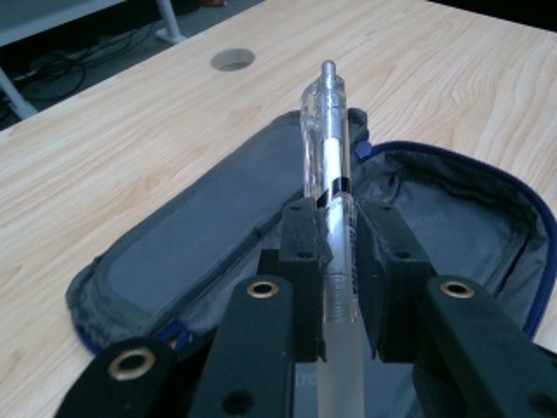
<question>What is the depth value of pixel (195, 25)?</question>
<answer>About 1.912 meters from the camera.</answer>
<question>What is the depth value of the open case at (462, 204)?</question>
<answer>About 0.242 meters from the camera.</answer>
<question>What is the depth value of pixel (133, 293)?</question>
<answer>About 0.211 meters from the camera.</answer>
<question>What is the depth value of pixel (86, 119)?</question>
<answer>About 0.376 meters from the camera.</answer>
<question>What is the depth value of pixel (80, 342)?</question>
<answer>About 0.227 meters from the camera.</answer>
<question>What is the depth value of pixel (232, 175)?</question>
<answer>About 0.273 meters from the camera.</answer>
